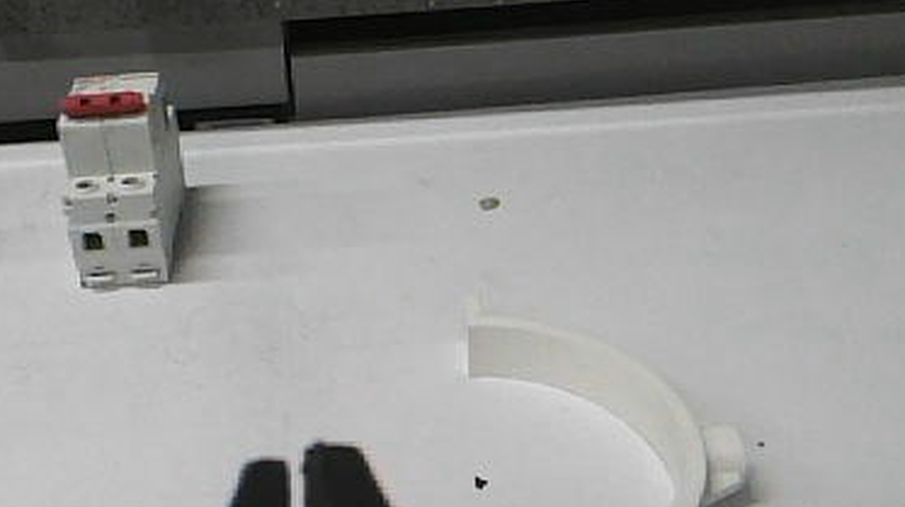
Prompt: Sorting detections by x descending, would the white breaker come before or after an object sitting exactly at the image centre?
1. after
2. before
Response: 1.

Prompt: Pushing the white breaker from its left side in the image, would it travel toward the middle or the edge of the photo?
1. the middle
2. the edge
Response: 1.

